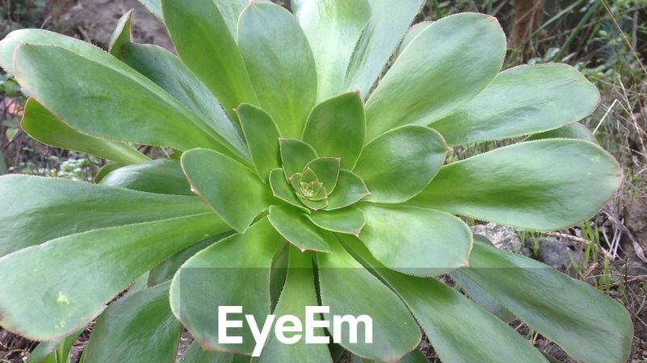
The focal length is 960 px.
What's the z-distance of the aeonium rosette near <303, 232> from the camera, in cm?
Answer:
50.7
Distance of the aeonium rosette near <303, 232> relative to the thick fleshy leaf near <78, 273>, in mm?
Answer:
119
